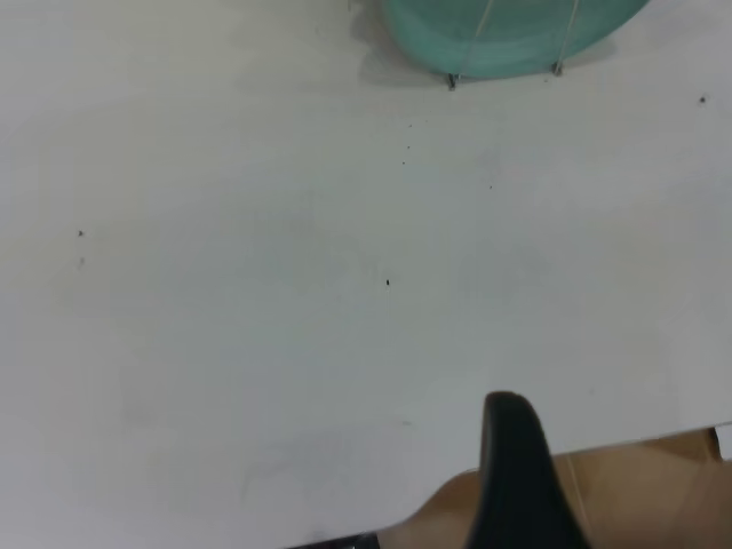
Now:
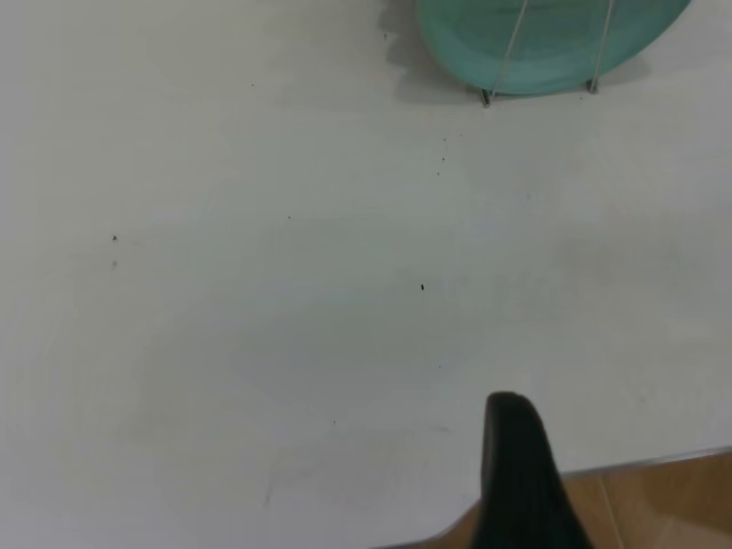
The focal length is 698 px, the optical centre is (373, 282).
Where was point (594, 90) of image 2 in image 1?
[558, 73]
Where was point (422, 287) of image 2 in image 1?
[387, 282]
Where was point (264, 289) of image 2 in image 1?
[236, 285]
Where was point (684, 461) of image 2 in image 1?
[627, 446]
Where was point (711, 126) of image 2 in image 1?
[671, 111]
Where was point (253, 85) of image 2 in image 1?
[215, 63]
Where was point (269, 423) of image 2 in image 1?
[246, 419]
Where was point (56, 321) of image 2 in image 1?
[31, 320]
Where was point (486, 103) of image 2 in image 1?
[452, 86]
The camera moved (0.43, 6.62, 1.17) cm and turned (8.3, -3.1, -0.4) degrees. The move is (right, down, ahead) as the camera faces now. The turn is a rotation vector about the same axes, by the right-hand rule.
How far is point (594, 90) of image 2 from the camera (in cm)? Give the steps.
Same point in image 1: (558, 73)
Lens distortion: small
With the camera's turn undone = (558, 73) rotated by (-8.3, 3.1, 0.4) degrees = (594, 178)
Shift in y = 178 - 90 = 88 px
Pixels from centre = 178 - 282 = -104 px
Depth = (focal length * move down - pixels from centre * move ahead) / shift = (698 * 6.62 - (-104) * 1.17) / 88 = (4620.76 - (-121.68)) / 88 = 4742.44 / 88 = 53.9 cm
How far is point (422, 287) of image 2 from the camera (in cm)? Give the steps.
Same point in image 1: (387, 282)
Lens distortion: small
With the camera's turn undone = (387, 282) rotated by (-8.3, 3.1, 0.4) degrees = (425, 384)
Shift in y = 384 - 287 = 97 px
Pixels from centre = 384 - 282 = 102 px
Depth = (focal length * move down - pixels from centre * move ahead) / shift = (698 * 6.62 - 102 * 1.17) / 97 = (4620.76 - 119.34) / 97 = 4501.42 / 97 = 46.4 cm
